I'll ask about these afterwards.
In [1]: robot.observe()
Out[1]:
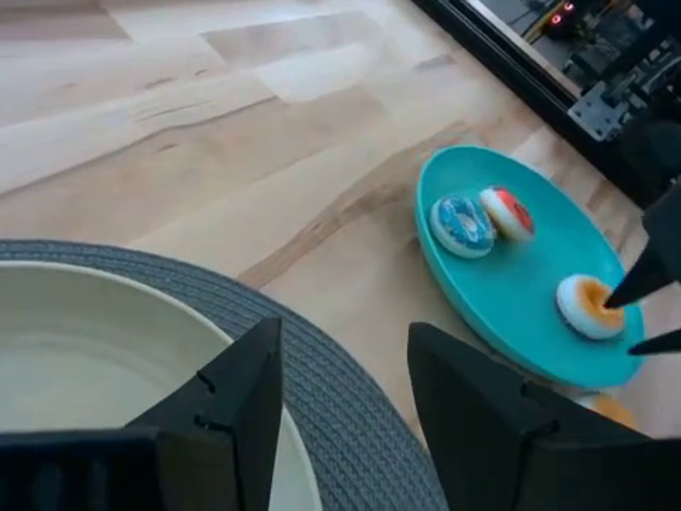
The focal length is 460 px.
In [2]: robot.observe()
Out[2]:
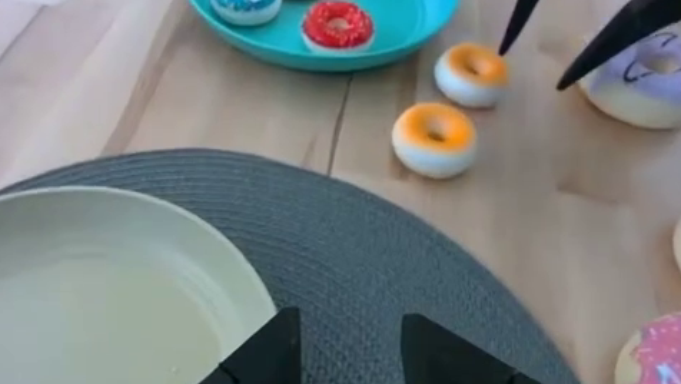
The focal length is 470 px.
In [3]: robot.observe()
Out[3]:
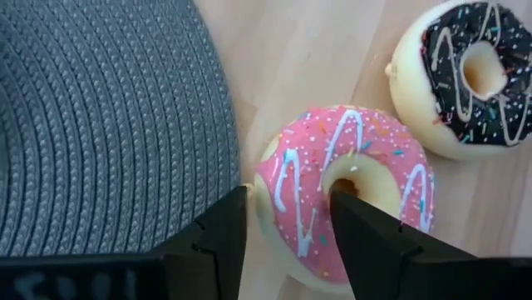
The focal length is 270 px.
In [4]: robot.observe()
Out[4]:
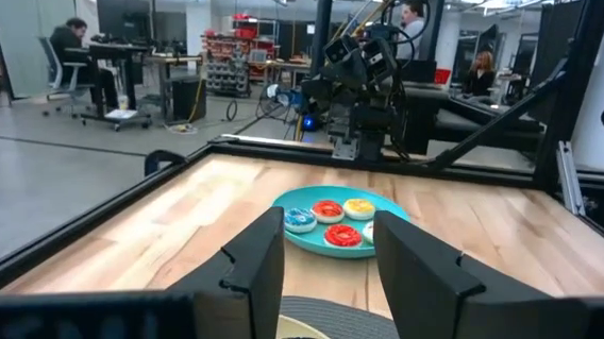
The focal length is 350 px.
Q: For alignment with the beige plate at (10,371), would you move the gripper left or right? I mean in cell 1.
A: Left, no doubt.
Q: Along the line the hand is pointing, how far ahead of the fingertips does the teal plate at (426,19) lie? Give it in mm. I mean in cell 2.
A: Approximately 296mm.
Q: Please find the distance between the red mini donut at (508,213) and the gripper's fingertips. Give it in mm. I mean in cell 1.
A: roughly 270mm
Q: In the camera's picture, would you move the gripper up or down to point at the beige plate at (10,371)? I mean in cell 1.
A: Go down to aim at the beige plate at (10,371).
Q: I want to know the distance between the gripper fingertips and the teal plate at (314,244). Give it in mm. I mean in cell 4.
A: 299mm away.
